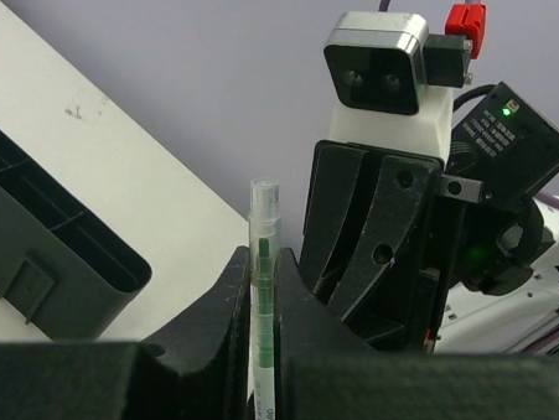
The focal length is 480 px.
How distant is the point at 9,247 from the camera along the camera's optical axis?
41.2 centimetres

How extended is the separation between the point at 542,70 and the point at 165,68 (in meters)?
0.561

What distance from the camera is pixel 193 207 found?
28.31 inches

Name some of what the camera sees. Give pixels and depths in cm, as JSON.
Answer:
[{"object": "black organiser tray", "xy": [9, 236], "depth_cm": 40.6}]

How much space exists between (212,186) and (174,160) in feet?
0.288

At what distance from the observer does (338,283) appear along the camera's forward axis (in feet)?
0.652

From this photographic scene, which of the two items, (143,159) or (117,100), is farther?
(117,100)

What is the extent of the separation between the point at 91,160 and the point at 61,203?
0.728 ft

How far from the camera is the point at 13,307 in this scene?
17.19 inches

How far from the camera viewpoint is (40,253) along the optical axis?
40.2 cm

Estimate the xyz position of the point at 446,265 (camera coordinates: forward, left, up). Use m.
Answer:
(0.221, -0.077, -0.026)

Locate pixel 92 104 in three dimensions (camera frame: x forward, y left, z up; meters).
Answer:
(0.737, 0.286, 0.161)

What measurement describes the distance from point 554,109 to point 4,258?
67.5 cm

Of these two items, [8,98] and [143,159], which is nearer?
[8,98]

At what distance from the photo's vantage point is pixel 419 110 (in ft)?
0.713

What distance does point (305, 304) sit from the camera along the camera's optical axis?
101mm

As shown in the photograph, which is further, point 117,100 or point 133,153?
point 117,100

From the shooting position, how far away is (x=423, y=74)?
0.679 feet
